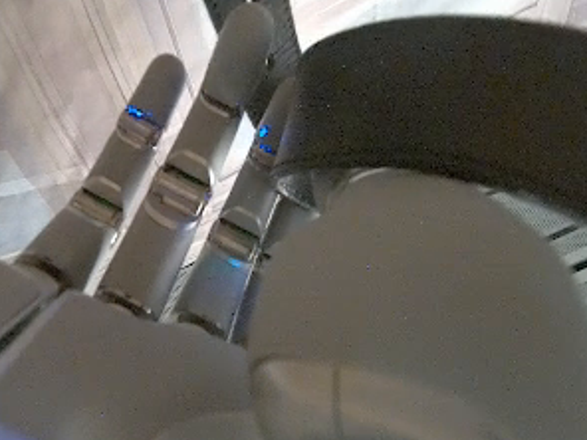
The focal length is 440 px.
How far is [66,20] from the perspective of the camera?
293mm

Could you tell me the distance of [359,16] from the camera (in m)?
0.413

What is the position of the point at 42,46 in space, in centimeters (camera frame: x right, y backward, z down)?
(-18.7, -30.0, -12.0)

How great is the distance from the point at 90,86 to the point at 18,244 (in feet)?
0.629

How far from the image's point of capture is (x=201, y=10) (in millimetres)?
321

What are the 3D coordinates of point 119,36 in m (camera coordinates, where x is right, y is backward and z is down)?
(-0.130, -0.309, -0.126)

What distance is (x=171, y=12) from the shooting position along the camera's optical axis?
31.2cm

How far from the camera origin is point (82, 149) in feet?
1.177

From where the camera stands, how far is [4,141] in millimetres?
339

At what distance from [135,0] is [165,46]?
3.7cm

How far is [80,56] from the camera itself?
1.017 feet

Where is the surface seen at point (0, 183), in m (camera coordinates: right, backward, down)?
(-0.270, -0.363, -0.032)

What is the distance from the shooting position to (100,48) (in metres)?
0.310

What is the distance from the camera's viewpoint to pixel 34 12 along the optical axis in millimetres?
287
